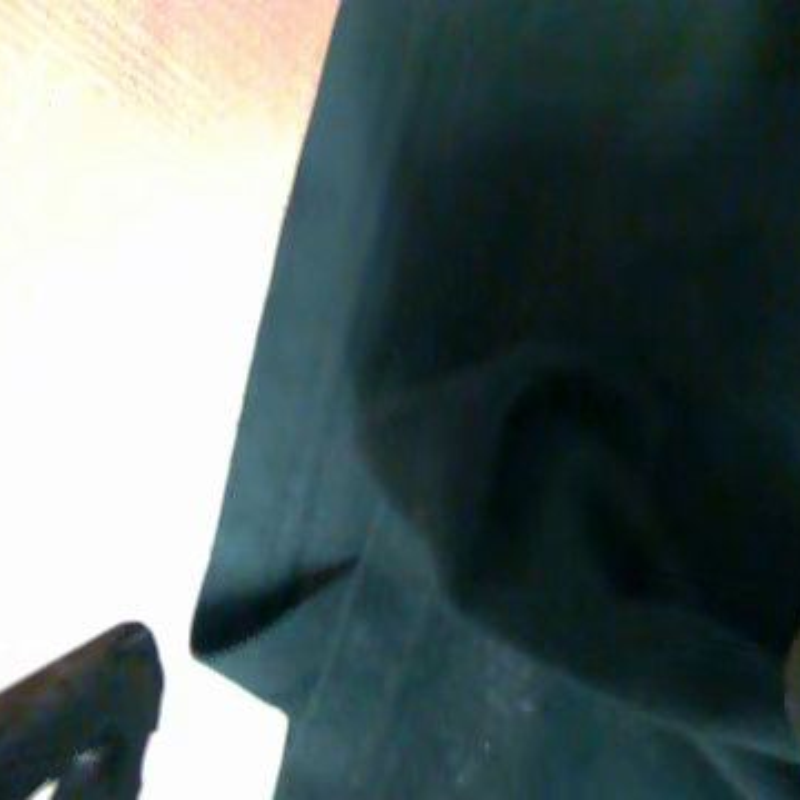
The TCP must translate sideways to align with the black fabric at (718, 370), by 1.8 inches to the right.
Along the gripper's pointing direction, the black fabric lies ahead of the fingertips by 2.0 inches.
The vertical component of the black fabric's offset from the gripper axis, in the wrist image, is 0.7 inches up.
